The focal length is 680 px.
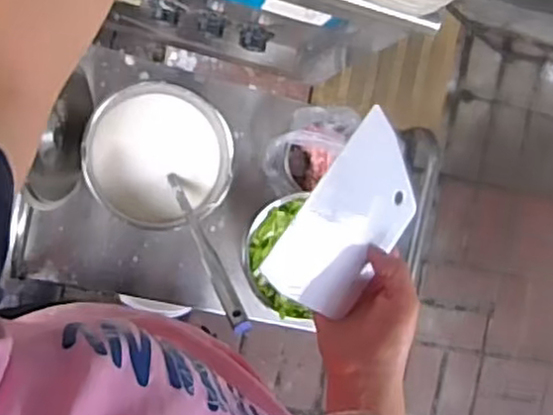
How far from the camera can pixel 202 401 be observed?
325 millimetres

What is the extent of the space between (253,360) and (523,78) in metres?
0.77

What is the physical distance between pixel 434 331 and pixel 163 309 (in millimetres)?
562

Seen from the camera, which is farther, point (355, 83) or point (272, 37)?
point (355, 83)

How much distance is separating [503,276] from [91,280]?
87.1 centimetres

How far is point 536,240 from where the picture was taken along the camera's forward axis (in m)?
1.40

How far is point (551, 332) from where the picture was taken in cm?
140.2

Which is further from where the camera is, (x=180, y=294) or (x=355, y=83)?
(x=355, y=83)

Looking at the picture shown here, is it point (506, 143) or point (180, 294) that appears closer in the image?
point (180, 294)

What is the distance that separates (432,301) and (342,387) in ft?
3.11

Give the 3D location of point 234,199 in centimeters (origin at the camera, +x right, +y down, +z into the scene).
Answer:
(-5.8, -1.1, 94.6)

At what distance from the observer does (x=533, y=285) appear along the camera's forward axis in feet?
4.60

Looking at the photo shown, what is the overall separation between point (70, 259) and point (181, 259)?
0.15 m

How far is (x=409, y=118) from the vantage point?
1.30 meters

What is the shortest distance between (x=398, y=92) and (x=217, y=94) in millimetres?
420

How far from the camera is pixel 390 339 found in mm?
475

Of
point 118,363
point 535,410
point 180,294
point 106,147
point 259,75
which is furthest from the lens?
point 535,410

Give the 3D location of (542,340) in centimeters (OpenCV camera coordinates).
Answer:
(54.4, 27.2, 139.8)

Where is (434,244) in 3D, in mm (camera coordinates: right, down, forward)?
(321, 75, 1391)

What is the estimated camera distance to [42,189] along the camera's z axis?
782mm

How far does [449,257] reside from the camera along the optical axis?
1.39 metres

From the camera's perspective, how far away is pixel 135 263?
0.91 meters

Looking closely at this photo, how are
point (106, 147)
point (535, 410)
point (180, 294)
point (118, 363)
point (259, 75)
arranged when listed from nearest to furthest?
point (118, 363) < point (106, 147) < point (180, 294) < point (259, 75) < point (535, 410)
